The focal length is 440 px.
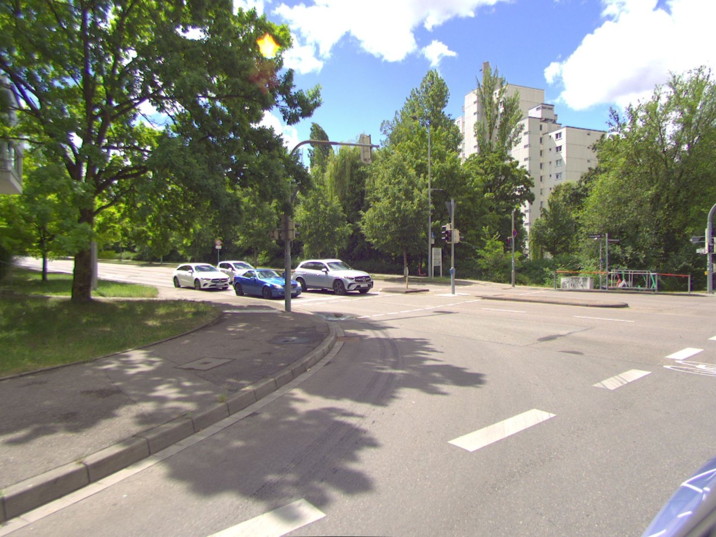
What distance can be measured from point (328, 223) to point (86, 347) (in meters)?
28.5

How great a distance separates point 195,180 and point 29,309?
18.2 feet

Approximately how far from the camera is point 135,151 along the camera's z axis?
848cm

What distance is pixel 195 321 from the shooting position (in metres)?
9.54

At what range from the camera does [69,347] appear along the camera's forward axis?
22.5ft

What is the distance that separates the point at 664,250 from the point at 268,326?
3651 cm

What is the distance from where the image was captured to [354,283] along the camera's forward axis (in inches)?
813

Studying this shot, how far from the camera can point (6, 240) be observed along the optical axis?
2174cm

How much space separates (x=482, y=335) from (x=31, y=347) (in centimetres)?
829

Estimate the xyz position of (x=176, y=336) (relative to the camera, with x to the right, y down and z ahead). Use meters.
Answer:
(-3.37, 1.21, 8.12)

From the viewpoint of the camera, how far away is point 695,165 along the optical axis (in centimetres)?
3500

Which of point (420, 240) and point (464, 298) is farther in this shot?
point (420, 240)

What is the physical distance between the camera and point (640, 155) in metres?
35.1

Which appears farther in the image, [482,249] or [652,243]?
[652,243]

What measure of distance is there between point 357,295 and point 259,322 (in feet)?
32.0

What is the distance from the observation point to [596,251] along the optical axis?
35.6 metres

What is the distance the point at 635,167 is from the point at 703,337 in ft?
116

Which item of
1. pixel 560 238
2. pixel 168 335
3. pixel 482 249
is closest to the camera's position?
pixel 168 335

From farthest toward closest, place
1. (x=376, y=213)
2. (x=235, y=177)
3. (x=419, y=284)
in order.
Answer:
(x=376, y=213)
(x=419, y=284)
(x=235, y=177)

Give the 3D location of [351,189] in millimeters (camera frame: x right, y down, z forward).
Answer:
(-678, -7122, 41593)

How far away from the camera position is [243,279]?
68.9 feet

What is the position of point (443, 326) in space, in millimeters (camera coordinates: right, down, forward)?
(2072, 1359, 10964)

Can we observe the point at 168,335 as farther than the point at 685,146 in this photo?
No
